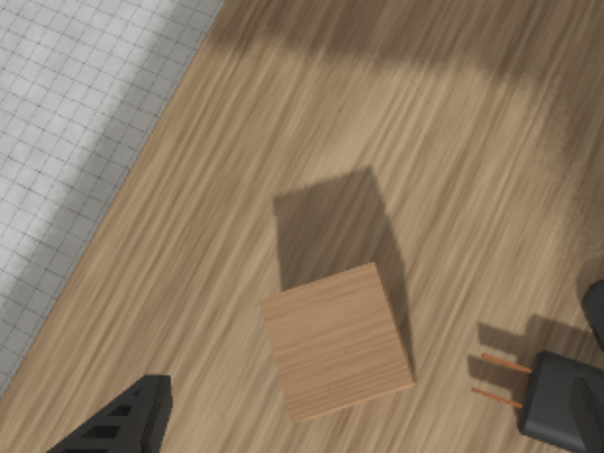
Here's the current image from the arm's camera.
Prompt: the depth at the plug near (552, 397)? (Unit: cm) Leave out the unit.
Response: 25.7

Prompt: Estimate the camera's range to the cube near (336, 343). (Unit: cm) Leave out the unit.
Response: 24.9

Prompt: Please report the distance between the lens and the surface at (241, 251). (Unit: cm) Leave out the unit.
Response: 30.6

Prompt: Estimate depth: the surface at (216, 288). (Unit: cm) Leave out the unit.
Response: 30.4

